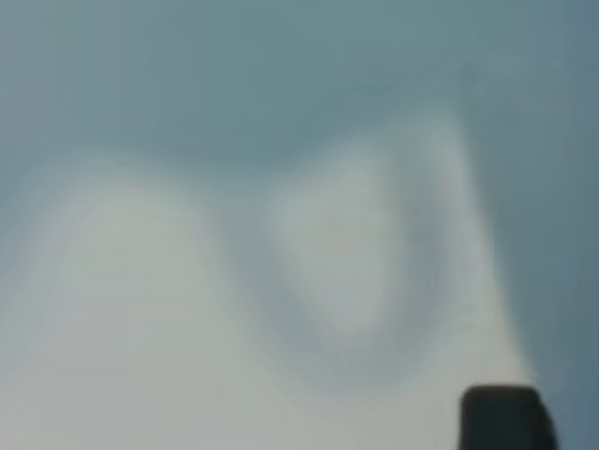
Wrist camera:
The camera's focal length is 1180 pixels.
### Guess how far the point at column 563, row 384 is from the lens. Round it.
Close to 23 cm.

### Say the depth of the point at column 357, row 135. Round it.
That's 22 cm.

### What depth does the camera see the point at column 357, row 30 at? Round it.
I'd estimate 22 cm.

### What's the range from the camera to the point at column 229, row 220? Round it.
Looks like 22 cm.

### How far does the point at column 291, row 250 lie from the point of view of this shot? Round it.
22 cm from the camera.

